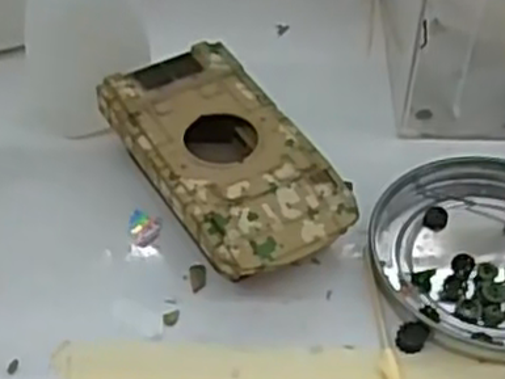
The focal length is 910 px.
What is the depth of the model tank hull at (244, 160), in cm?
30.8
